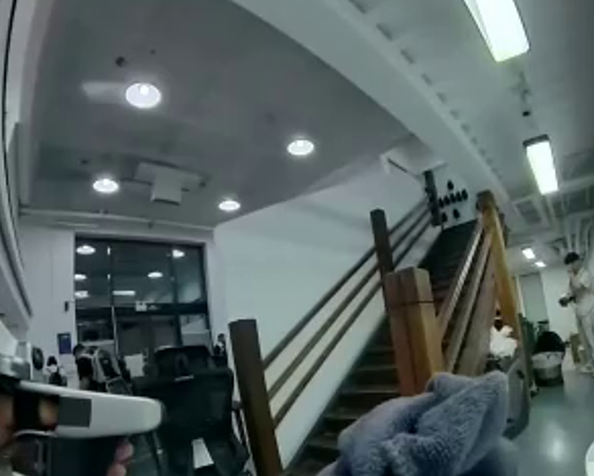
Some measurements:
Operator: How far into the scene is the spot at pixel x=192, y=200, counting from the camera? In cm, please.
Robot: approx. 730.1 cm
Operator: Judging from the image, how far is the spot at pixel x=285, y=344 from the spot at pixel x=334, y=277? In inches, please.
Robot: approx. 36.4 in
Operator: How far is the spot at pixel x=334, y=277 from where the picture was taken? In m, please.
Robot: approx. 3.031 m
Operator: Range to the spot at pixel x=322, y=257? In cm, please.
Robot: approx. 303.3 cm
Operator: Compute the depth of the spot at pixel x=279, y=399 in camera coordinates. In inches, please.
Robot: approx. 84.6 in
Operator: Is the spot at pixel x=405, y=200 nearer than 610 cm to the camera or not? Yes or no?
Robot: yes
